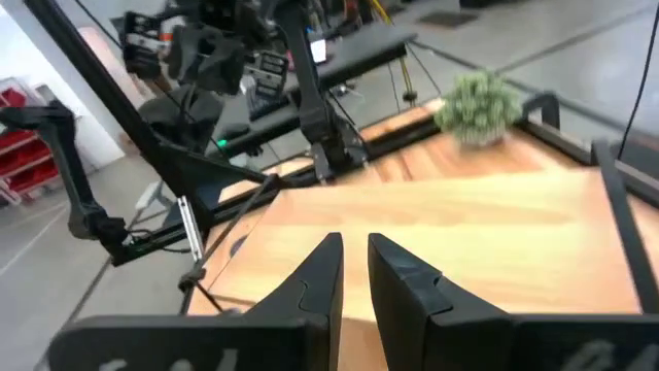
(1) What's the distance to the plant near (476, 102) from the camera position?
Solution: 0.589m.
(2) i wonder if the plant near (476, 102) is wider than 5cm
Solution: Yep.
